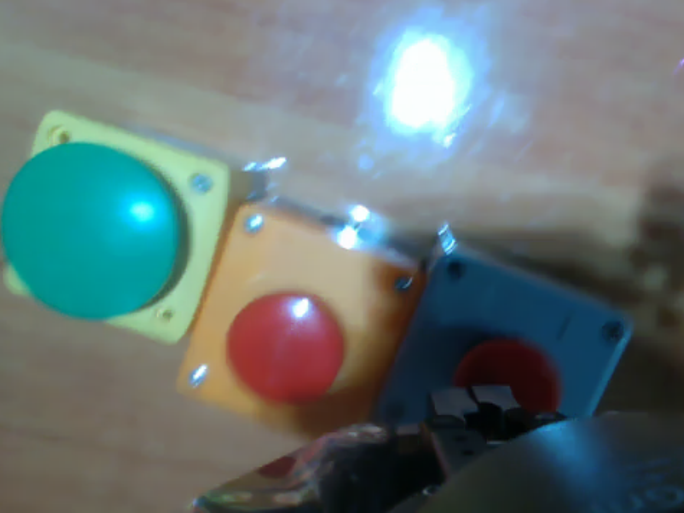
The orange box at (350, 290) measures 7 centimeters across.
The z-distance from the camera to the orange box at (350, 290) is 24 centimeters.
